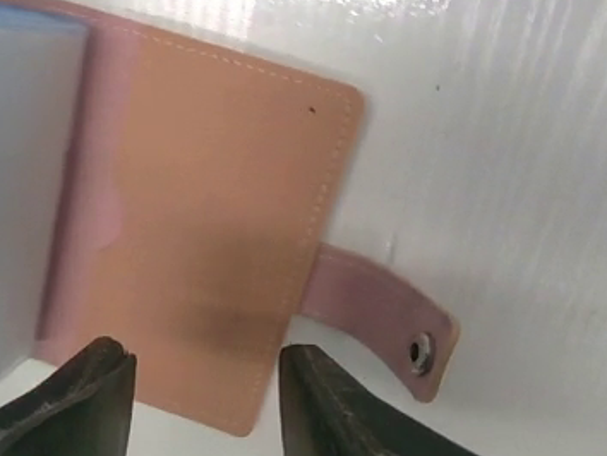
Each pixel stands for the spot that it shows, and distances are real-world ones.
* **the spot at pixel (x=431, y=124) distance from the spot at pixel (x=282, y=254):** 50 millimeters
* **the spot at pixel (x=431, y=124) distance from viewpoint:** 175 millimeters
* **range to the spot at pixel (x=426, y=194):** 179 millimeters
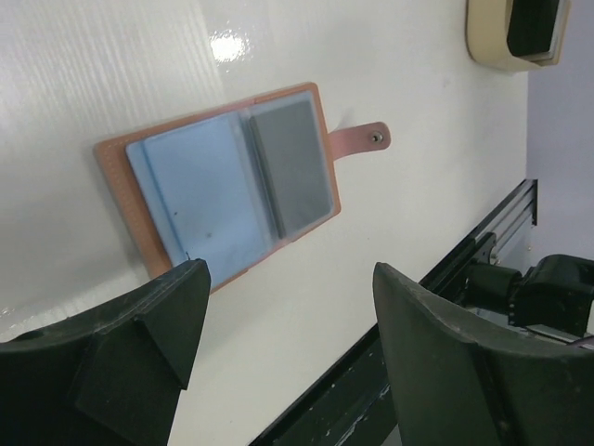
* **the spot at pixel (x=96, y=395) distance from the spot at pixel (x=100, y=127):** 144 millimeters
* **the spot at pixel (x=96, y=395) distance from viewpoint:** 70 millimeters
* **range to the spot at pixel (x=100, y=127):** 174 millimeters
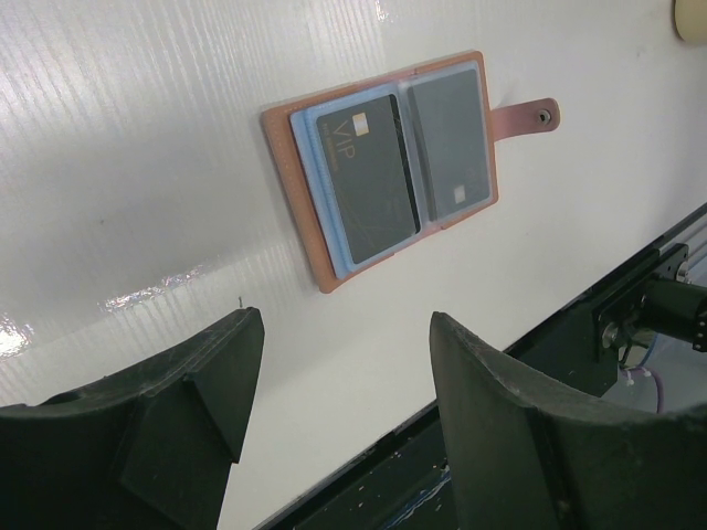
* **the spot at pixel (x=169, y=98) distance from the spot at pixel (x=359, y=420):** 227 millimeters
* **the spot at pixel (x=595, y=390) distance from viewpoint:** 492 millimeters
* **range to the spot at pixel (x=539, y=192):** 351 millimeters
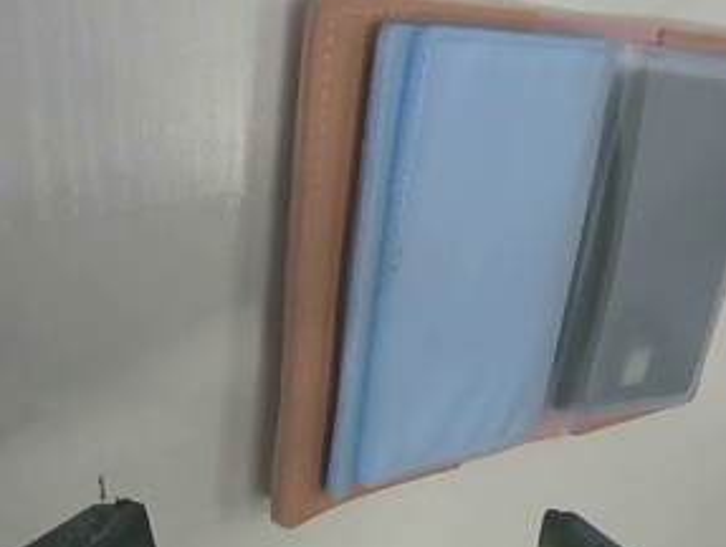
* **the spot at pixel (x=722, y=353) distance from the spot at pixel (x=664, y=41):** 115 millimeters
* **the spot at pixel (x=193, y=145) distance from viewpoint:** 171 millimeters
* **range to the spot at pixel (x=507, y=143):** 206 millimeters
